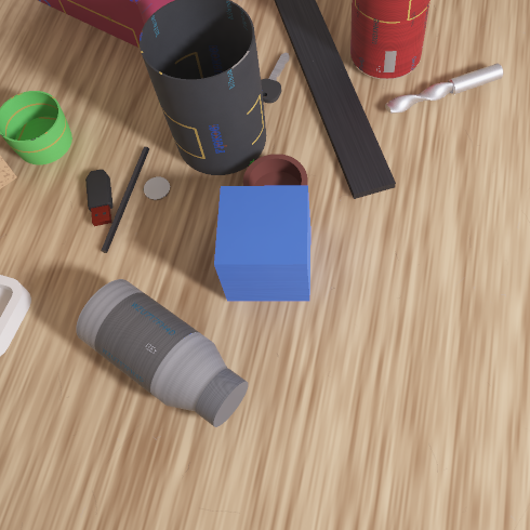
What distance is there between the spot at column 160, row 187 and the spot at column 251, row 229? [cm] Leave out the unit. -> 10.7
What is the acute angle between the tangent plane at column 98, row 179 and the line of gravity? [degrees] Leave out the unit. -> 87
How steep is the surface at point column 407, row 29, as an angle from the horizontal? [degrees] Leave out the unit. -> 90
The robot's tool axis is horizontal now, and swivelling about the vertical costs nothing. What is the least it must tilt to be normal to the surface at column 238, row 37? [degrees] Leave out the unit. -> 0
